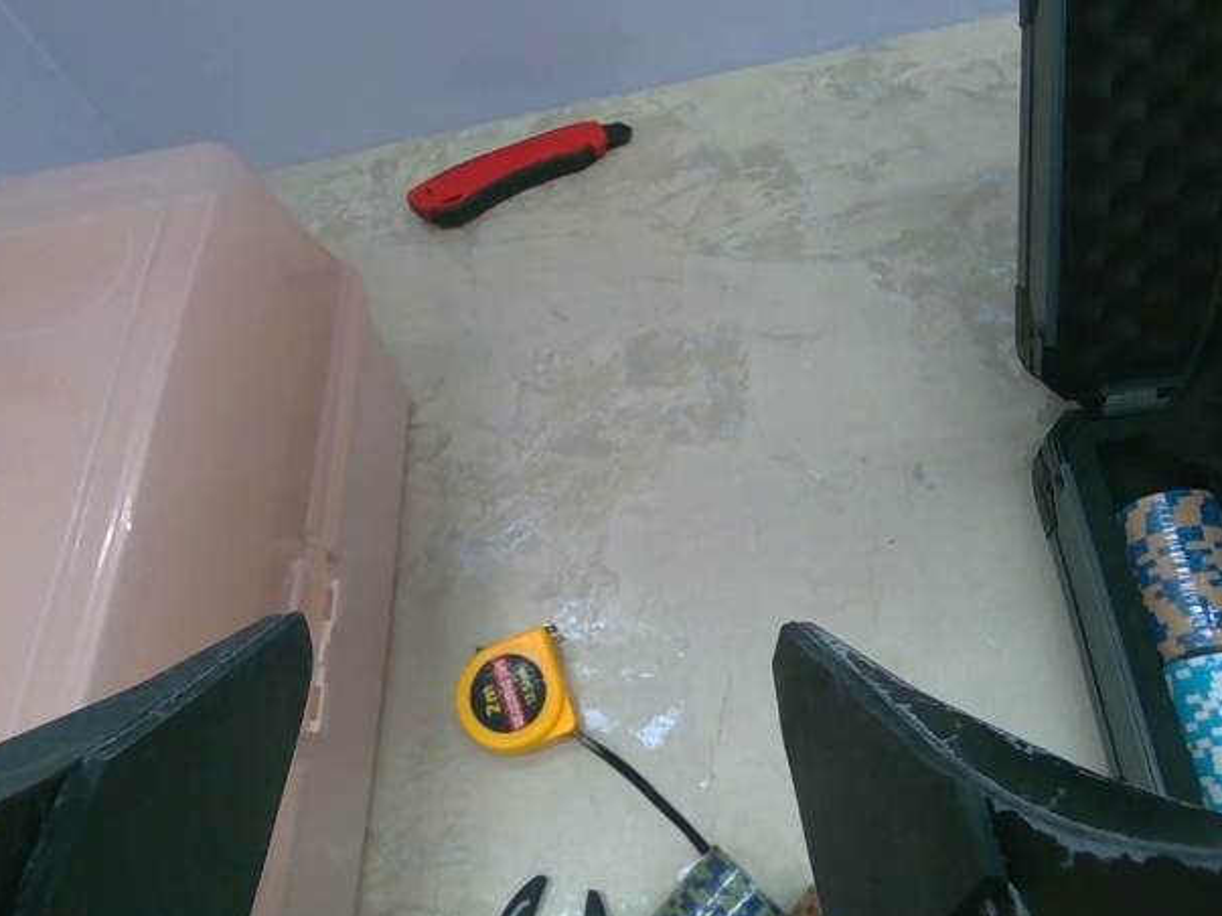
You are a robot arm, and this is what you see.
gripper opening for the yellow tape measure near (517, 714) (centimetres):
6
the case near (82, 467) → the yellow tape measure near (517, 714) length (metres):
0.23
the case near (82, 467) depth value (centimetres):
31
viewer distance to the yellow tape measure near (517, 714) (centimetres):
43
